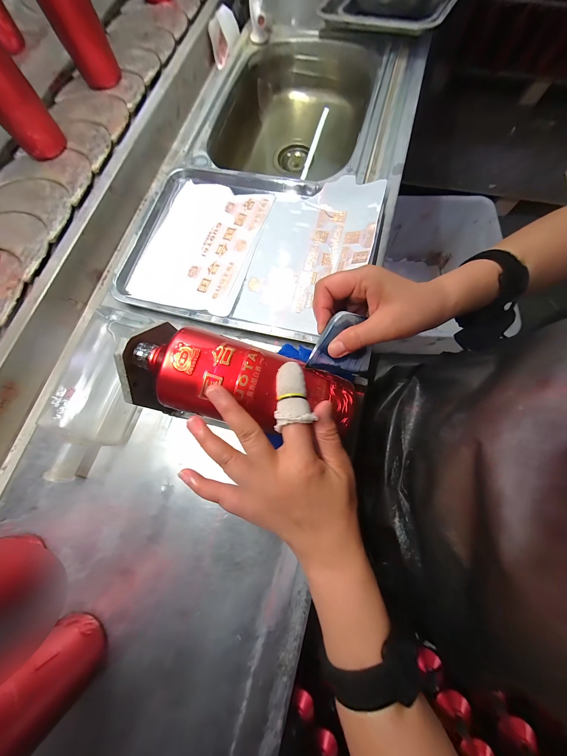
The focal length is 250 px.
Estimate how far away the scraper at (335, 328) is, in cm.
25.1
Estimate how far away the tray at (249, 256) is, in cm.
39.9
